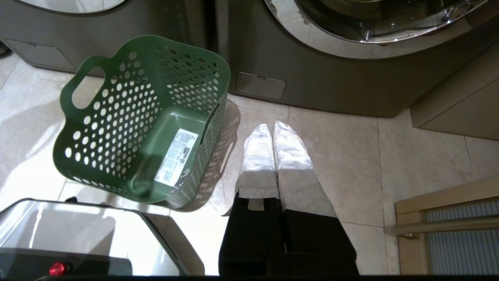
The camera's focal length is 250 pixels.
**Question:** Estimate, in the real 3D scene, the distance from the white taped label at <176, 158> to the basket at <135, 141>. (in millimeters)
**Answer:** approximately 133 mm

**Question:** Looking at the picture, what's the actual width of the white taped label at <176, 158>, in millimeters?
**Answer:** approximately 70 mm

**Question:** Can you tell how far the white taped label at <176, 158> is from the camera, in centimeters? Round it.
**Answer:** approximately 83 cm

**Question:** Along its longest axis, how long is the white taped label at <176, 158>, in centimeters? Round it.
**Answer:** approximately 19 cm

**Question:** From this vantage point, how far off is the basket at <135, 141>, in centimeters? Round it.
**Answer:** approximately 78 cm

